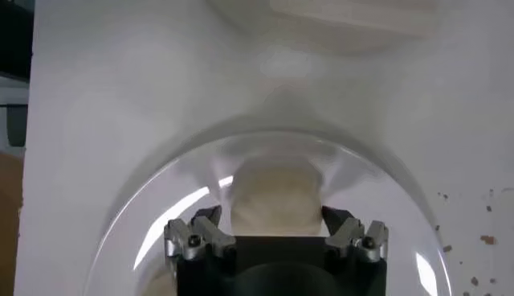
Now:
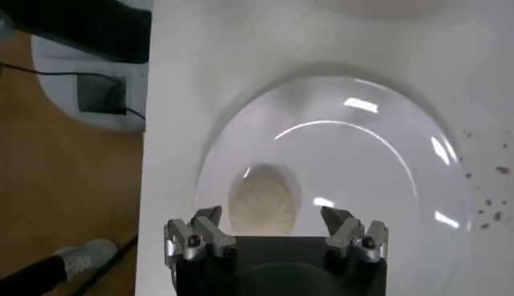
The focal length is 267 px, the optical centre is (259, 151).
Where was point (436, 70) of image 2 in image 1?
[402, 118]
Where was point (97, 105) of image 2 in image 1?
hidden
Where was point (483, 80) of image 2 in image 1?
[457, 129]
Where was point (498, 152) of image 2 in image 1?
[481, 218]
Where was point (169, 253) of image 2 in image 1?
on the gripper
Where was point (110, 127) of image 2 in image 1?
hidden
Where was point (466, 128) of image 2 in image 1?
[441, 189]
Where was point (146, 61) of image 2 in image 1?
hidden
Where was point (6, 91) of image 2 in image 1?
out of view
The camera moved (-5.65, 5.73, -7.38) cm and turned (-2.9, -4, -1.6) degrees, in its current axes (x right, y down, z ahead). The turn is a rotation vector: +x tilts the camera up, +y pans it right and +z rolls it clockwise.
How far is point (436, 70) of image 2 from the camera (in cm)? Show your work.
Same point in image 1: (402, 118)
Lens distortion: small
With the camera's turn undone = (402, 118) rotated by (2.9, 4, 1.6) degrees = (429, 107)
Disparity in y = 107 - 70 = 37 px
Pixels from centre = 107 - 151 = -44 px
Depth = (focal length · move down - pixels from centre · move ahead) / disparity = (267 · 5.73 - (-44) · (-7.38)) / 37 = (1529.91 - 324.72) / 37 = 1205.19 / 37 = 32.6 cm
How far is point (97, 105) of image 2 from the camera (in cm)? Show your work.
Same point in image 1: hidden, so can't triangulate
Estimated depth ≈ 88.1 cm
